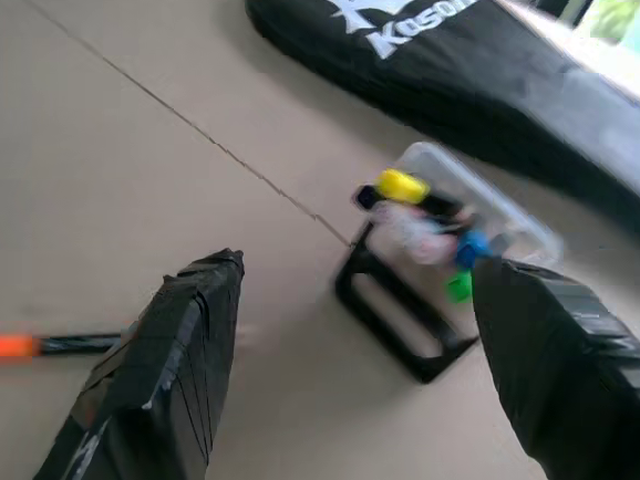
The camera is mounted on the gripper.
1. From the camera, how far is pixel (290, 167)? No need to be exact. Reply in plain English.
Approximately 31cm.
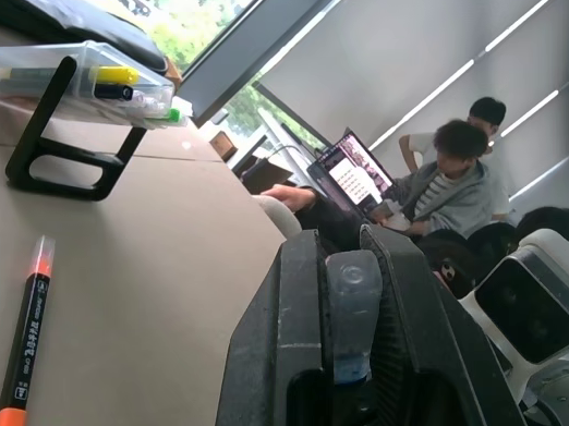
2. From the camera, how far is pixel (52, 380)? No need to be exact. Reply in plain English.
Approximately 22cm.
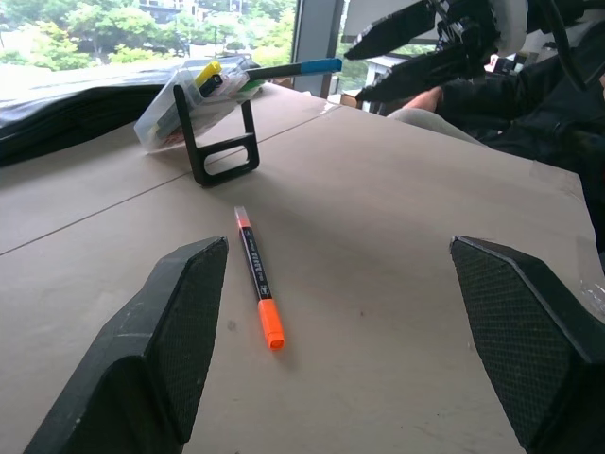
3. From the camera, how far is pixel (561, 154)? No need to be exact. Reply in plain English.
Approximately 85cm.
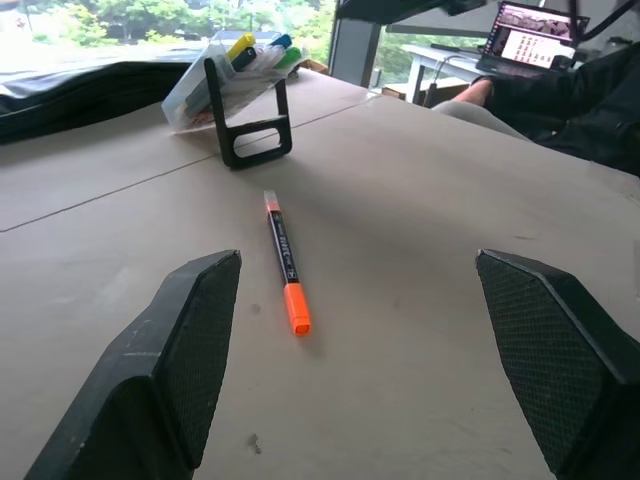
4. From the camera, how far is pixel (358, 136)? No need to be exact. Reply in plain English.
Approximately 48cm.
